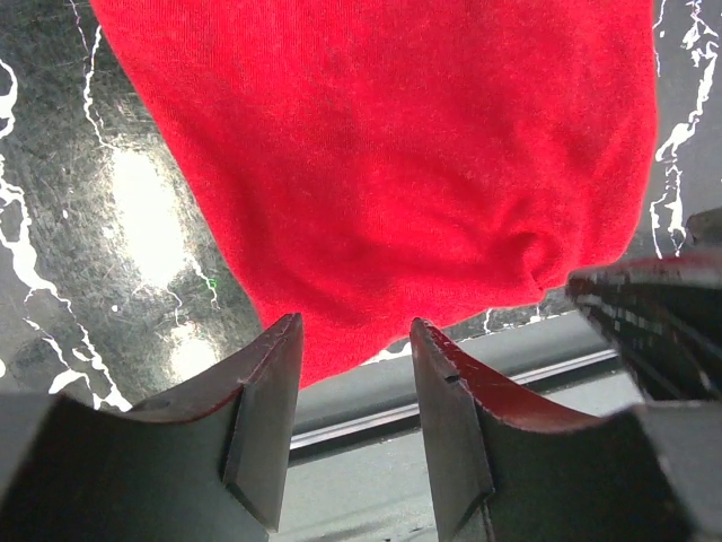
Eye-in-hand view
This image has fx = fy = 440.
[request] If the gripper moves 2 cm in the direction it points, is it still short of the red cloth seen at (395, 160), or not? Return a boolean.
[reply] true
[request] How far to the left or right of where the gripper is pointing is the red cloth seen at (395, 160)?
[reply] right: 1.3 cm
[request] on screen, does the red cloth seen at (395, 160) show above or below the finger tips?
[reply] above
